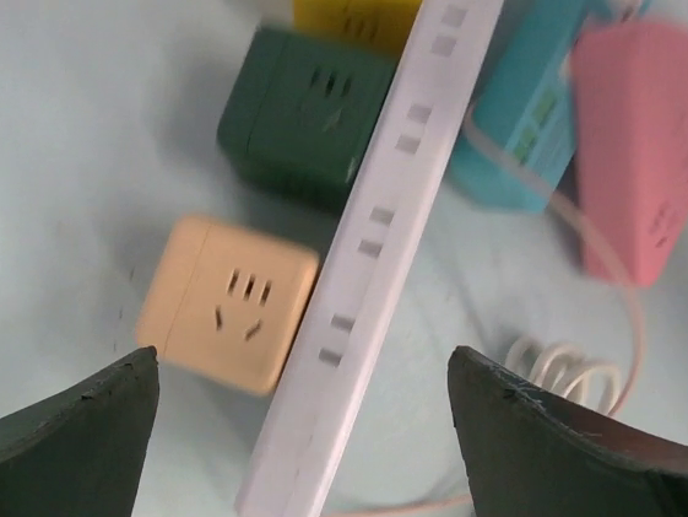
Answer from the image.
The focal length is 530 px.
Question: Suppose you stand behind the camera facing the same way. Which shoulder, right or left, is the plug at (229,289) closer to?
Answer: left

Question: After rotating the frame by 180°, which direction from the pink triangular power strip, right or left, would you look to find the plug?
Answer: right

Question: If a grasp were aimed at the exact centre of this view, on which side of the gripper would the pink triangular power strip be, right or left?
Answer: right

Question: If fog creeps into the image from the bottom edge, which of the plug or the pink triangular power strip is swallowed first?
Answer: the plug

